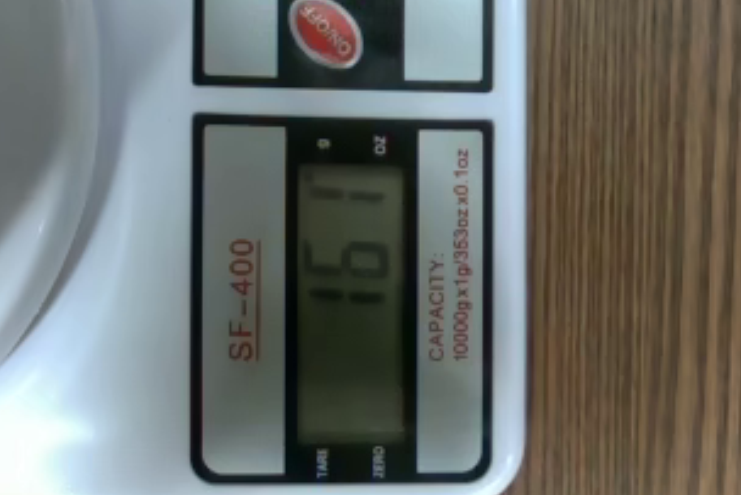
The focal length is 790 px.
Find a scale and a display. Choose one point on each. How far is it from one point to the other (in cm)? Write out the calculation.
Scale: pixel (213, 330), depth: about 14.6 cm
Display: pixel (352, 264), depth: about 14.7 cm
Gap across the image: about 2.8 cm
Depth gap = 14.7 - 14.6 = 0.1 cm
Straight-line distance = sqrt(gap across the image^2 + depth gap^2) = sqrt(2.8^2 + 0.1^2) = 2.8 cm
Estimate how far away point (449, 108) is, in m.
0.15
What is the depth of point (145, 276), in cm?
14.5
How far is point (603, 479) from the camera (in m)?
0.16
